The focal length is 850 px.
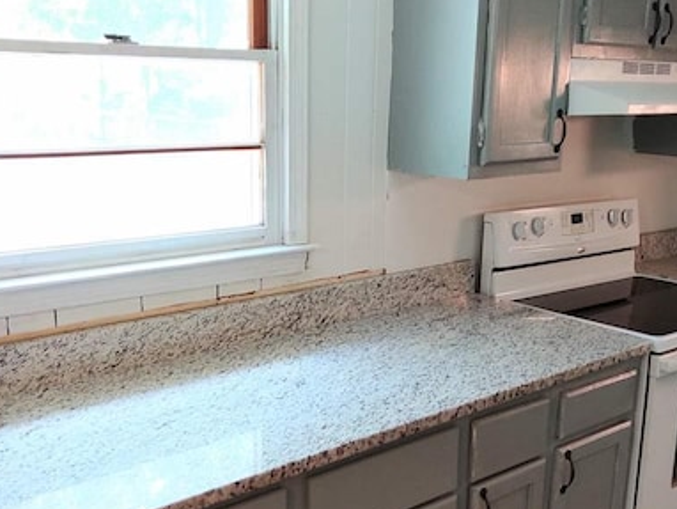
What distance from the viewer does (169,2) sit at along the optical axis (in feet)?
6.55

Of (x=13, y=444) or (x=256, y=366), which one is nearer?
(x=13, y=444)

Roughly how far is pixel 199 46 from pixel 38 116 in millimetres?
416

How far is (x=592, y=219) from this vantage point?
2865 mm

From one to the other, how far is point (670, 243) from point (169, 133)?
87.7 inches

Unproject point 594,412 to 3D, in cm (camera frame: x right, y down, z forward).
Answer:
(66, 41, 216)

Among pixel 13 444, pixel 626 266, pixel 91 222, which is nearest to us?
pixel 13 444

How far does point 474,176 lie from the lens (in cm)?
228

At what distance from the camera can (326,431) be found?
1.64 meters

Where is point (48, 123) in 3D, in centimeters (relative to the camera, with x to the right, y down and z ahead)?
(-63, -28, 187)

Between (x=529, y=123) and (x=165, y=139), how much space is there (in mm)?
976

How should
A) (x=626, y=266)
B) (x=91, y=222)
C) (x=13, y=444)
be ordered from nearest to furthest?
(x=13, y=444)
(x=91, y=222)
(x=626, y=266)

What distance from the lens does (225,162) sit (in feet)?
7.10

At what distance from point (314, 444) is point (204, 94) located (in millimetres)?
943

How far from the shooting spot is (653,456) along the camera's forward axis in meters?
2.33

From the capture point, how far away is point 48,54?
1.82 meters

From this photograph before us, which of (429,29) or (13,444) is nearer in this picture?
(13,444)

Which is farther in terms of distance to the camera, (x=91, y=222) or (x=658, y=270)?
(x=658, y=270)

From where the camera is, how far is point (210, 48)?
205 centimetres

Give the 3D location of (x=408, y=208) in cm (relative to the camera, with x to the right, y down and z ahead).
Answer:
(21, -13, 251)

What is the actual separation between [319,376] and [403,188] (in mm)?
756

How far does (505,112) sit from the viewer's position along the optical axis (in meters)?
2.27

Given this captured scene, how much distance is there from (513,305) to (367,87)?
2.59ft
